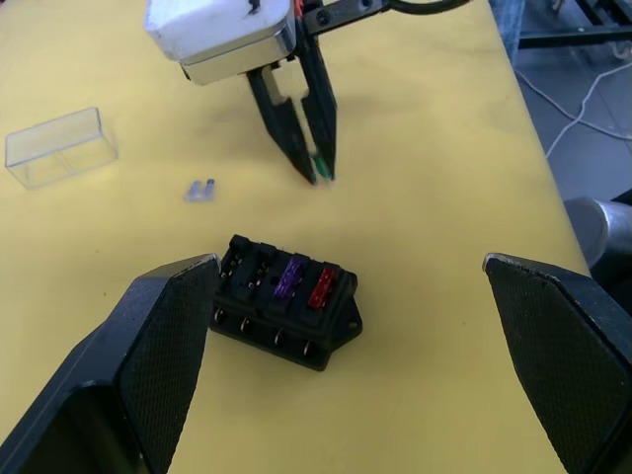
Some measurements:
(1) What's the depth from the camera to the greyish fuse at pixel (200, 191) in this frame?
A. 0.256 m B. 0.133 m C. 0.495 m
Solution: A
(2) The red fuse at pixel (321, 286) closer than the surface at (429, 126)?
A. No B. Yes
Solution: B
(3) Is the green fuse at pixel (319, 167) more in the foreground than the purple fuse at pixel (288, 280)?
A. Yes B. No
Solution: B
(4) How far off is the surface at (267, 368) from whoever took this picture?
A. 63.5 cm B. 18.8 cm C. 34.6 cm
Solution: B
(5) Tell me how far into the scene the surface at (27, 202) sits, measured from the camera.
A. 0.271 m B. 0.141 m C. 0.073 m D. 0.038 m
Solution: A
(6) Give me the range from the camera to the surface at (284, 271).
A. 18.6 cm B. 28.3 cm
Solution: A
